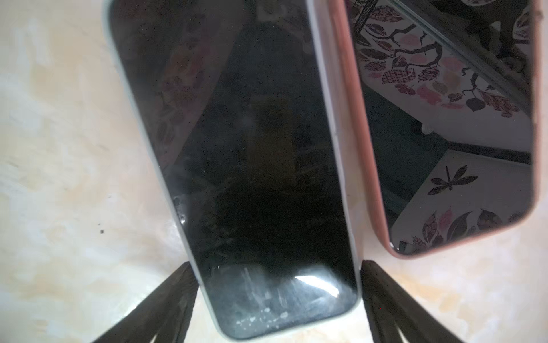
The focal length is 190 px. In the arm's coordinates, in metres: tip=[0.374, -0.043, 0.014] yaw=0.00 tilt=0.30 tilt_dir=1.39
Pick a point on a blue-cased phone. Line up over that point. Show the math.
Blue-cased phone: at (252, 148)
Where the gripper would land: (276, 272)
Error right in the picture ≈ -0.010 m
Error up in the picture ≈ 0.059 m
Picture right, in the arm's axes = (cos(yaw), sin(yaw)) = (cos(0.00), sin(0.00)) = (1.000, 0.000)
Picture up, in the arm's axes = (-sin(yaw), cos(yaw)) = (0.000, 1.000)
Move = error right * picture right + error up * picture up = -0.010 * (1.000, 0.000) + 0.059 * (0.000, 1.000) = (-0.010, 0.059) m
Target = tip + move = (0.374, -0.043) + (-0.010, 0.059) = (0.364, 0.016) m
Distance to move = sqrt((-0.010)^2 + 0.059^2) = 0.060 m
Lined up before the move (within 0.02 m)? 0.060 >= 0.02, so no
